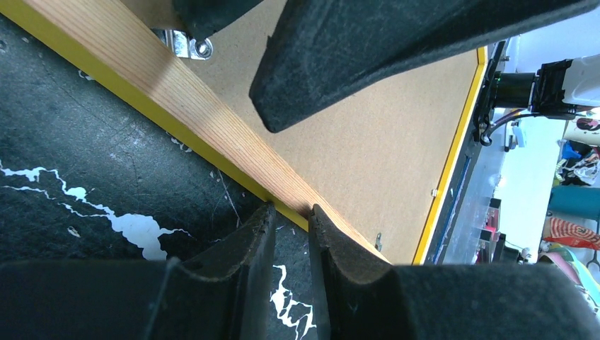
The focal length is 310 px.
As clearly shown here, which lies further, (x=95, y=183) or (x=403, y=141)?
(x=403, y=141)

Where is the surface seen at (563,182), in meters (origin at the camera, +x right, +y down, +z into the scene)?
(2.007, 0.070, 2.250)

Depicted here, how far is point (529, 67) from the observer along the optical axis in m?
0.732

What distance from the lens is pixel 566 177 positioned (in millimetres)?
2253

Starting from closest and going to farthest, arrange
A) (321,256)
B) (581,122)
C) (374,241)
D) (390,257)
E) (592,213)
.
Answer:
(321,256) → (374,241) → (390,257) → (592,213) → (581,122)

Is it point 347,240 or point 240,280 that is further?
point 347,240

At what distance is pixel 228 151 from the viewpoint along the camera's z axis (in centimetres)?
11.1

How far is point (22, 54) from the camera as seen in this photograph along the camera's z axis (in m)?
0.075

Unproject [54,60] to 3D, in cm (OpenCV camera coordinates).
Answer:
(-6.3, -3.0, 8.0)

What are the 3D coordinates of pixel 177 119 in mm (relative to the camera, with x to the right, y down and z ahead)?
(-37, -17, 97)

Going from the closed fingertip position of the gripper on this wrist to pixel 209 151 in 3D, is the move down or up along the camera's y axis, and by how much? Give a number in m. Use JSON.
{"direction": "up", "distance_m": 0.025}

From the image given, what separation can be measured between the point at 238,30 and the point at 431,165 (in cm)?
28.2

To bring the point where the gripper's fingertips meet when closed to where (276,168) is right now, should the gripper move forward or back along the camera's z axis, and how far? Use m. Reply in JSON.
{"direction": "back", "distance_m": 0.019}

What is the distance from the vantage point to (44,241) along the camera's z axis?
8.5 centimetres

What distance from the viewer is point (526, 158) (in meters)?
2.252

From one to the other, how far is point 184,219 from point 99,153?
40mm

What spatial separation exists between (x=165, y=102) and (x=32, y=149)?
3.6 cm

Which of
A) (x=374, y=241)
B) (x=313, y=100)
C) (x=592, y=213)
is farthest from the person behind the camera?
(x=592, y=213)

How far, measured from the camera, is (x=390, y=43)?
0.062 m

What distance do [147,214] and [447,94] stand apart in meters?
0.340

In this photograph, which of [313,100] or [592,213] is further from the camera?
[592,213]

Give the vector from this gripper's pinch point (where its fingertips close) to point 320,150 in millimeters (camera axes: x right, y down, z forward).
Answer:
(17, -30, 19)

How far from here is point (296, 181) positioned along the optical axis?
0.143m

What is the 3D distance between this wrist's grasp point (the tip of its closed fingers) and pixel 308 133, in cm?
4.1

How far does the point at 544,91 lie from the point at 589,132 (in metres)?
2.524

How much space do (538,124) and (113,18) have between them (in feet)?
9.749

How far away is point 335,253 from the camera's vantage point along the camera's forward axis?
8.4 centimetres
